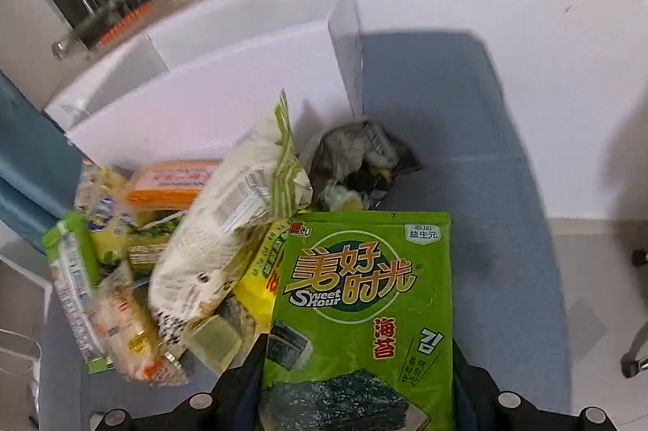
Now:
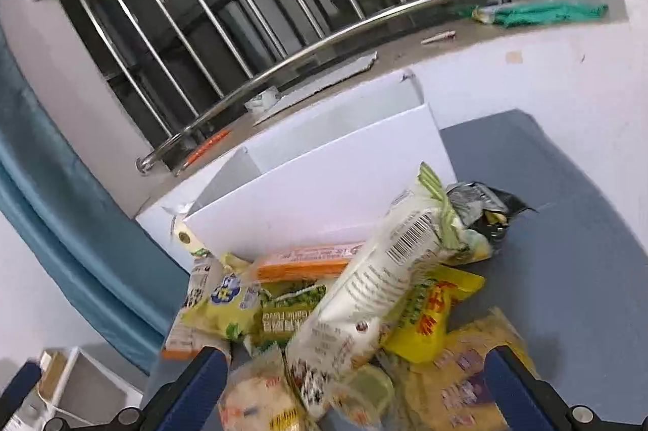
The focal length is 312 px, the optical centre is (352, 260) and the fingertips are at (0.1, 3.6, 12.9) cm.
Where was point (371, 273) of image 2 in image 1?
[197, 235]
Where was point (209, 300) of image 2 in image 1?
[87, 224]
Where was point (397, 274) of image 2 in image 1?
[223, 239]
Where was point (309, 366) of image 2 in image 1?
[162, 311]
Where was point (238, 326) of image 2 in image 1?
[113, 253]
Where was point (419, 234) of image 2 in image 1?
[243, 197]
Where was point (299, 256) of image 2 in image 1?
[168, 180]
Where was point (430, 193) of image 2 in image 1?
[279, 136]
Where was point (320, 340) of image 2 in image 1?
[166, 289]
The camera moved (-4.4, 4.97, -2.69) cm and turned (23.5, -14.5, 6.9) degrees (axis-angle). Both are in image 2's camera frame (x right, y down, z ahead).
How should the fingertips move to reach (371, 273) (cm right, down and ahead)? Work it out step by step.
Same point in image 1: (197, 235)
Lens distortion: large, but it mostly cancels out here
Corrected for the turn = (197, 235) rotated by (-23.5, 14.5, -6.9) degrees = (286, 378)
Disparity in y = 378 − 273 = 105 px
Pixels from centre = 378 − 260 = 118 px
Depth = (focal length × move down − pixels from centre × move ahead) / disparity = (312 × 4.97 − 118 × (-2.69)) / 105 = (1550.64 − (-317.42)) / 105 = 1868.06 / 105 = 17.8 cm
Right of the camera = (x − centre x) × depth / focal length = (371 − 352) × 17.8 / 312 = 1.1 cm
Down from the camera = (y − centre y) × depth / focal length = (273 − 260) × 17.8 / 312 = 0.7 cm
Offset = (right, down, depth) − fingertips = (1.1, 0.7, 17.8) − (0.1, 3.6, 12.9) = (1.0, -2.9, 4.9) cm
Would closing now pinch that exact spot? no
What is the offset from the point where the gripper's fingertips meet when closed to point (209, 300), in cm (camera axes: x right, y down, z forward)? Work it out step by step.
Same point in image 1: (87, 224)
Lens distortion: too large to triangulate
Depth by eye ≈ 27.8 cm
Right of the camera ≈ -13.8 cm
Down from the camera ≈ 3.9 cm
Offset = (right, down, depth) − fingertips = (-13.8, 3.9, 27.8) − (0.1, 3.6, 12.9) = (-13.9, 0.3, 14.9) cm
Would closing now pinch that exact spot? no
